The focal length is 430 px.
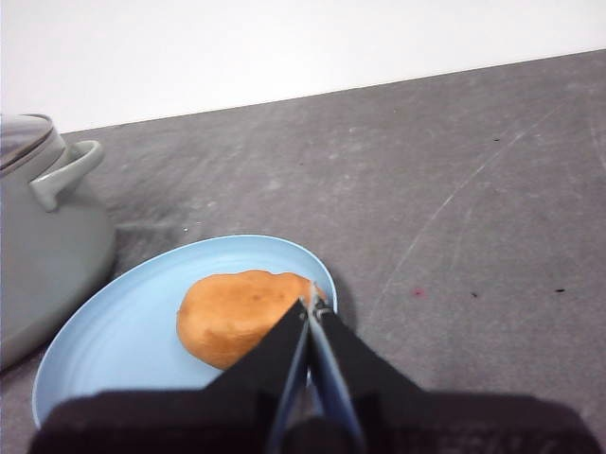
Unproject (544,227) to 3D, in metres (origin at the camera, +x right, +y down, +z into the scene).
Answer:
(0.181, 0.001, 0.332)

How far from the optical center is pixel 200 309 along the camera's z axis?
0.252 meters

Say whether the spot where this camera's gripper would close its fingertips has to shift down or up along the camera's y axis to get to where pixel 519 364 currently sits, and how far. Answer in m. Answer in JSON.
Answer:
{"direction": "down", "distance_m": 0.052}

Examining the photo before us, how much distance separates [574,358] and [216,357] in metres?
0.202

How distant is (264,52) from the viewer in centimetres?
73.4

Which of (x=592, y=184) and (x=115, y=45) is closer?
(x=592, y=184)

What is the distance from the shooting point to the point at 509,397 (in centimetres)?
5.8

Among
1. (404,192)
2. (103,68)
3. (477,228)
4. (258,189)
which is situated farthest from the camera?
(103,68)

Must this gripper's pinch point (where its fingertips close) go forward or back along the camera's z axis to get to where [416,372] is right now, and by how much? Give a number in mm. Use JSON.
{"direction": "forward", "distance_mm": 116}

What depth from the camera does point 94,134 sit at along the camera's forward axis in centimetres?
82.5

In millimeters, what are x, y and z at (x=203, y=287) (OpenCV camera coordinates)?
(-66, 38, 264)

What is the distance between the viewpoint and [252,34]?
72.1cm

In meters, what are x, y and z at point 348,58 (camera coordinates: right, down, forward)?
(0.064, -0.280, 0.713)

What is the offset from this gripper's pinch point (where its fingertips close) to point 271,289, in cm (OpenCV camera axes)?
(-2.3, 1.3, 12.0)

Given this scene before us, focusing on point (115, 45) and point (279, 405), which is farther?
point (115, 45)

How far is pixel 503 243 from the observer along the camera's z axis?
326mm

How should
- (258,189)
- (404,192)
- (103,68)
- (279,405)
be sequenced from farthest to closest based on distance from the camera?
(103,68)
(258,189)
(404,192)
(279,405)

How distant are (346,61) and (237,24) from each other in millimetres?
192

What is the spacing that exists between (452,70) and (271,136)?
0.319m

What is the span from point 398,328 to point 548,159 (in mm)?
253

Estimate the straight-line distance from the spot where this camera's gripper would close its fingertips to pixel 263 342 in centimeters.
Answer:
3.8

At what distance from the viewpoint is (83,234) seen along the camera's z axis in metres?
0.337

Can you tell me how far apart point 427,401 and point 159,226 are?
1.461ft

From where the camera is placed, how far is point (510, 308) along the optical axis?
274mm

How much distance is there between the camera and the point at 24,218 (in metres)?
0.294

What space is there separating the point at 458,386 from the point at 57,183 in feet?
0.961

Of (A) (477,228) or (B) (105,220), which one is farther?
(B) (105,220)
